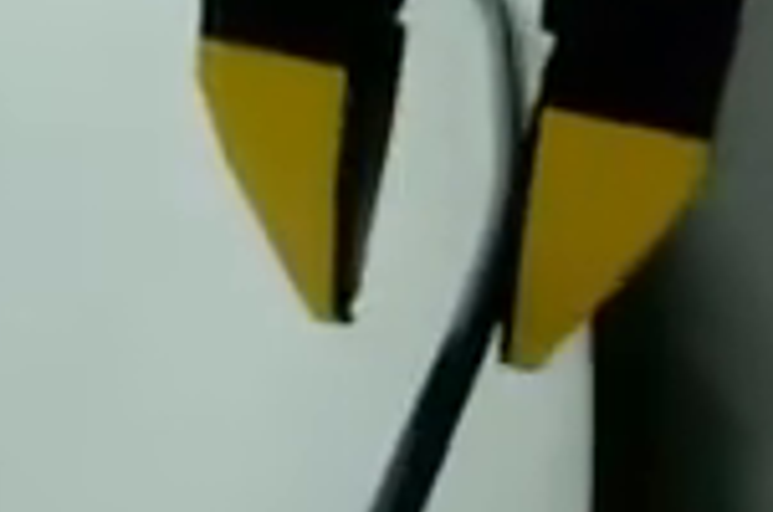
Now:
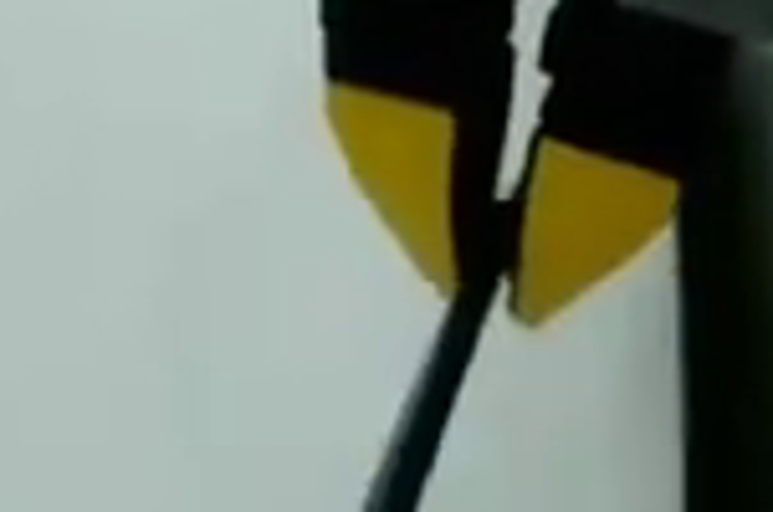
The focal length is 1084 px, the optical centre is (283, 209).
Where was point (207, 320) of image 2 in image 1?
[115, 357]
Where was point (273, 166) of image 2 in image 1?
[188, 204]
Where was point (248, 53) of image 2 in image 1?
[167, 89]
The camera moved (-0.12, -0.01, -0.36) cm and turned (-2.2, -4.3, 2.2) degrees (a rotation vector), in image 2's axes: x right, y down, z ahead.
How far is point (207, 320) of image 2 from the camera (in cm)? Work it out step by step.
Same point in image 1: (115, 357)
Lens distortion: small
With the camera's turn undone = (115, 357) rotated by (2.2, 4.3, -2.2) degrees = (203, 318)
Disparity in x = 203 - 207 = -4 px, too small to triangulate
Estimated depth: about 26.5 cm
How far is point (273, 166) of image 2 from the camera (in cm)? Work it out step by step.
Same point in image 1: (188, 204)
Lens distortion: small
With the camera's turn undone = (188, 204) rotated by (2.2, 4.3, -2.2) degrees = (269, 165)
Disparity in x = 269 - 273 = -4 px, too small to triangulate
Estimated depth: about 28.6 cm
